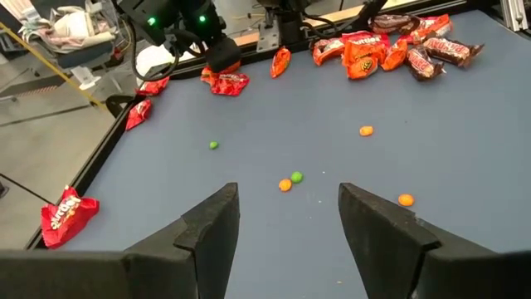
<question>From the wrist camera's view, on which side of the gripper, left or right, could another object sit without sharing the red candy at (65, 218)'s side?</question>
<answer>right</answer>
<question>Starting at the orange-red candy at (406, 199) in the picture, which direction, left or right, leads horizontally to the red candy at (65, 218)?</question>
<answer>left</answer>
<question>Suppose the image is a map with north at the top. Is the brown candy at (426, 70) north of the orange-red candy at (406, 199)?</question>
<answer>yes</answer>
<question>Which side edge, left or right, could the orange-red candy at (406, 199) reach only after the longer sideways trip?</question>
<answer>left</answer>
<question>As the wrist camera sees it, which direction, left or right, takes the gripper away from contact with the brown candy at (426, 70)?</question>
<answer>left</answer>
